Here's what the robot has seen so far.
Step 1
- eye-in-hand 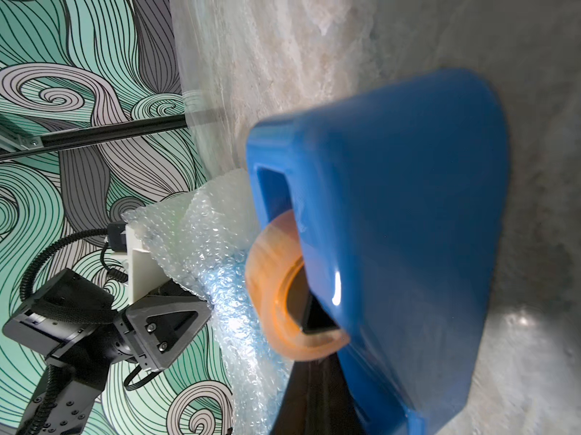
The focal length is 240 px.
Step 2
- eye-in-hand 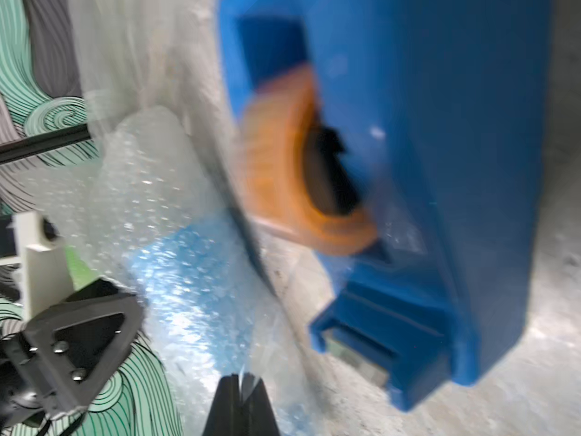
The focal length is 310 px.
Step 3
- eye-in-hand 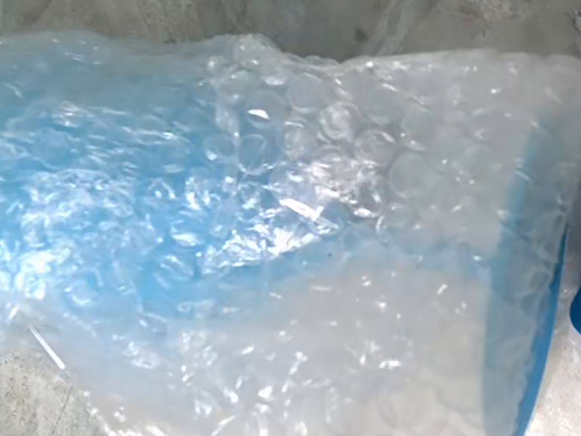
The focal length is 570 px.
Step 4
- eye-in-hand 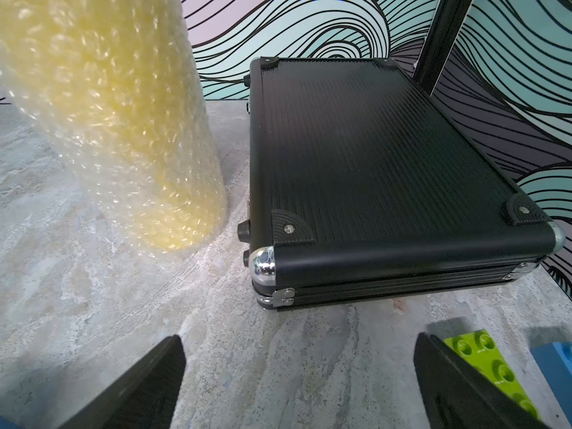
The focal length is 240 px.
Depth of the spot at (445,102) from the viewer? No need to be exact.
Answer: The distance between the lens and the spot at (445,102) is 39 cm.
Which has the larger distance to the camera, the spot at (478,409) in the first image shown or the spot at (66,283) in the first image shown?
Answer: Between the spot at (478,409) in the first image shown and the spot at (66,283) in the first image shown, the greater distance from the camera belongs to the spot at (66,283) in the first image shown.
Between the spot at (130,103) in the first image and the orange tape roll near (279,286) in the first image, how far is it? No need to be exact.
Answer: The 3D distance between the orange tape roll near (279,286) in the first image and the spot at (130,103) in the first image comes to 76 cm.
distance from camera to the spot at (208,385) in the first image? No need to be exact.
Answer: From the lens, the spot at (208,385) in the first image is about 79 cm away.
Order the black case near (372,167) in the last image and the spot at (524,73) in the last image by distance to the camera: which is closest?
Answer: Comparing how far the black case near (372,167) in the last image and the spot at (524,73) in the last image are from the camera, the nearer is the black case near (372,167) in the last image.
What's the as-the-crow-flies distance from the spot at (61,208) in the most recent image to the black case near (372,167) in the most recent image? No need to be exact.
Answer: From the spot at (61,208) in the most recent image to the black case near (372,167) in the most recent image it is 28 cm.
